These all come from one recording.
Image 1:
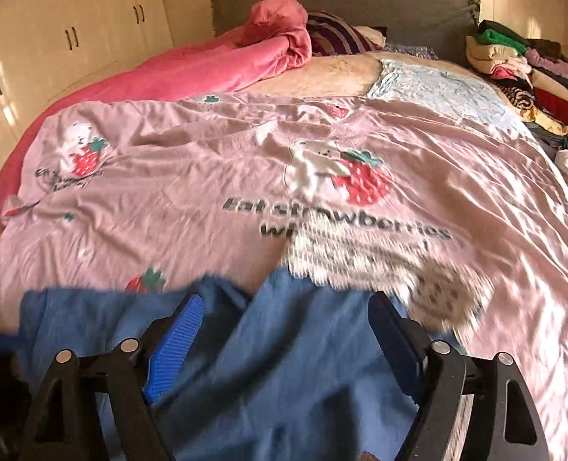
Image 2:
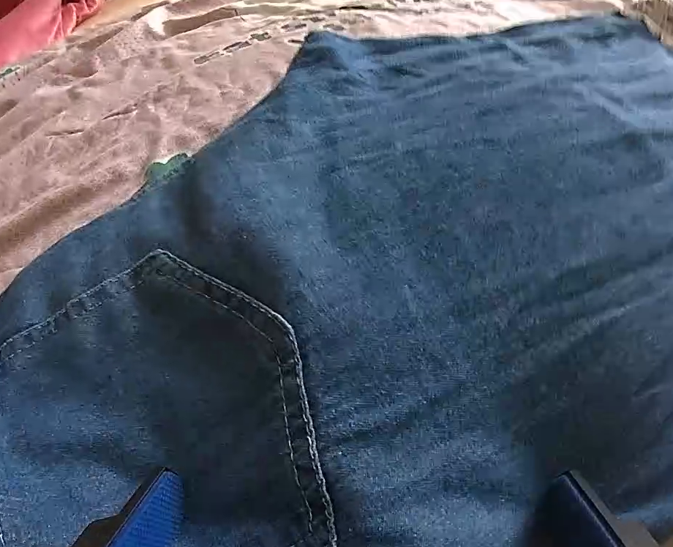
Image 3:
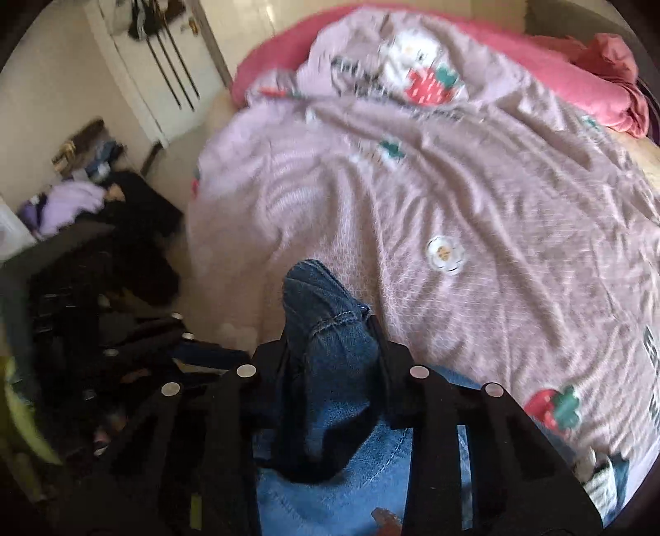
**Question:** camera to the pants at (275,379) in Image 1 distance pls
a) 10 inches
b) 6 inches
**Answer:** b

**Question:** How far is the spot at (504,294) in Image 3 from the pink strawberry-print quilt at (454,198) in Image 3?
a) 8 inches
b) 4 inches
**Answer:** b

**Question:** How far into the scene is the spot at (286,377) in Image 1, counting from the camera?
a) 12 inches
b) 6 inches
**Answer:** b

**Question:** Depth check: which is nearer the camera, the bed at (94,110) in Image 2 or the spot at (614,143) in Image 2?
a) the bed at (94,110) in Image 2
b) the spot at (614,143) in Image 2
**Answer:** b

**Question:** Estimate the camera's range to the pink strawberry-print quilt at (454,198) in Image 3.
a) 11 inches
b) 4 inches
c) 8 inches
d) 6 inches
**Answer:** c

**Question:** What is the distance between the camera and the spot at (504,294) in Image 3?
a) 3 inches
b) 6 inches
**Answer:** b

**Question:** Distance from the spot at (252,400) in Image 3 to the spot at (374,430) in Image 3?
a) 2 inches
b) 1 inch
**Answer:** a

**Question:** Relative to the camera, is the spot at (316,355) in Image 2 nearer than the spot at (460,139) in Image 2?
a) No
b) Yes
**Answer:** b

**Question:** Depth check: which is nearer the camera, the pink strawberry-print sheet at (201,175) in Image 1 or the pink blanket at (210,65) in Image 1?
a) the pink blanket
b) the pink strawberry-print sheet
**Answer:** b

